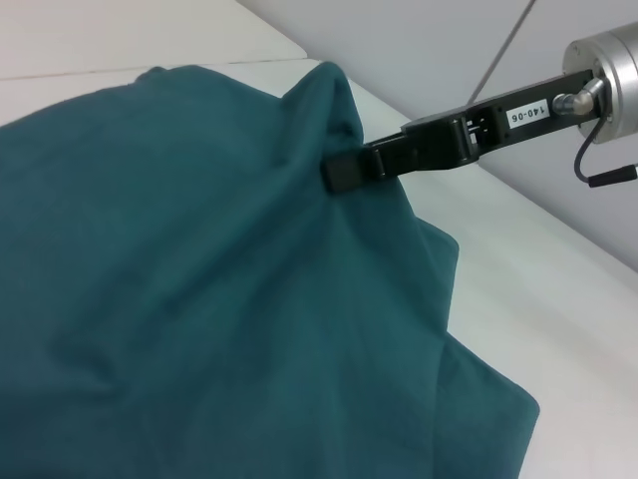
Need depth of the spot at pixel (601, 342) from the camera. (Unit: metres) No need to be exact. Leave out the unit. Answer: 0.46
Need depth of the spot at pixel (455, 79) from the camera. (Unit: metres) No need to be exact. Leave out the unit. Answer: 0.69
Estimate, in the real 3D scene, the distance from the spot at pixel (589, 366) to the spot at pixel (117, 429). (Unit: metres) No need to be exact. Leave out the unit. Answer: 0.33
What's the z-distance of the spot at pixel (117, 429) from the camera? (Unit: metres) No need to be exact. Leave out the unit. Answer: 0.22
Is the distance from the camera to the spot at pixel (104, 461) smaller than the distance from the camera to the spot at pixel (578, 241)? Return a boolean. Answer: True
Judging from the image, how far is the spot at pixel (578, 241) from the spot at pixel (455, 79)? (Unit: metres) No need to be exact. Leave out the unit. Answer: 0.22
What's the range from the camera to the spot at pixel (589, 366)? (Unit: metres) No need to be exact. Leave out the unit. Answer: 0.42
